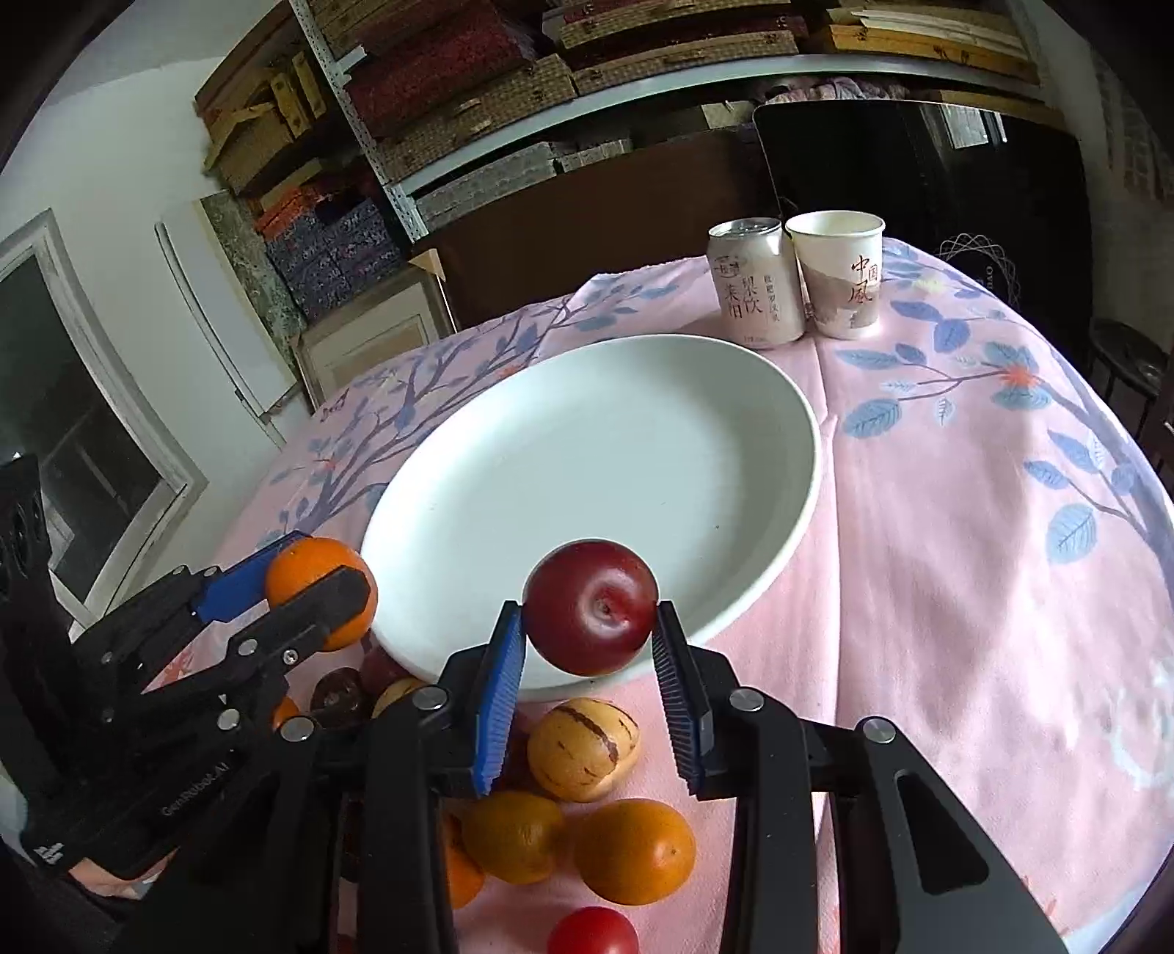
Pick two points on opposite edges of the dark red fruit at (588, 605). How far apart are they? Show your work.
Actual size ≈ 3.7 cm
Edges: (575, 673), (602, 540)
Size in the image = √((602 - 575)² + (673 - 540)²) = 136 px
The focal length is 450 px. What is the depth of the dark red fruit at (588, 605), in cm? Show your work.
Depth = focal length × actual size / size in the image = 450 × 3.7 / 136 = 12.2 cm
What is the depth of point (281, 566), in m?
0.133
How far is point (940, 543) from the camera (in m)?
0.149
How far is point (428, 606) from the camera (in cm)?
22.0
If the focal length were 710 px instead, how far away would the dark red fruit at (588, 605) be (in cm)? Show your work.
Depth = focal length × actual size / size in the image = 710 × 3.7 / 136 = 19.3 cm
